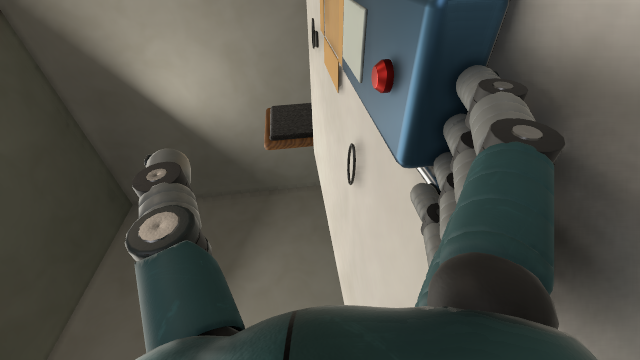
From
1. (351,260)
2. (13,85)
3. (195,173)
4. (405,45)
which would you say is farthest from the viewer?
(195,173)

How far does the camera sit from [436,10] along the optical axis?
0.347 ft

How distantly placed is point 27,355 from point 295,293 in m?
2.176

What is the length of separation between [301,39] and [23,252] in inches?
118.98

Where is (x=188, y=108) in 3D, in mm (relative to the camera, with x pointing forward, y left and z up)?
(2959, 1438, 782)

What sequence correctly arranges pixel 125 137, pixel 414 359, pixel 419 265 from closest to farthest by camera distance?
1. pixel 414 359
2. pixel 419 265
3. pixel 125 137

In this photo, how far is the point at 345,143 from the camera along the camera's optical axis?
49.4 centimetres

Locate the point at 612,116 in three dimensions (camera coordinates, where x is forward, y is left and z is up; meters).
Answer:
(0.079, -0.085, 0.019)

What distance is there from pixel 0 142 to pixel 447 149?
10.703ft

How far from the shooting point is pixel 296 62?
2.796 m

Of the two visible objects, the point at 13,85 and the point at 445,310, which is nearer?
the point at 445,310

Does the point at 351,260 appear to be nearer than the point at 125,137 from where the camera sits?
Yes

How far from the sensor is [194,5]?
2.378 meters

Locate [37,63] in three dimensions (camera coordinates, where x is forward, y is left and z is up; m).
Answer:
(2.507, 2.617, 1.079)

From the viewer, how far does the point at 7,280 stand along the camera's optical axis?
2073 millimetres

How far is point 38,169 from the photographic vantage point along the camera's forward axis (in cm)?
241.5

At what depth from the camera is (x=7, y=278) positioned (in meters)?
2.075

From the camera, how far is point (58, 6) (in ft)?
7.428

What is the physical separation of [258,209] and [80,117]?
7.043 ft

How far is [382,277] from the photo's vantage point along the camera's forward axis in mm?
341

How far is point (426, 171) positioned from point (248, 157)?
3.444m

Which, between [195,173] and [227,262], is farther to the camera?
[195,173]

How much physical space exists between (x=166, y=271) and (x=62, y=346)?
351.6cm
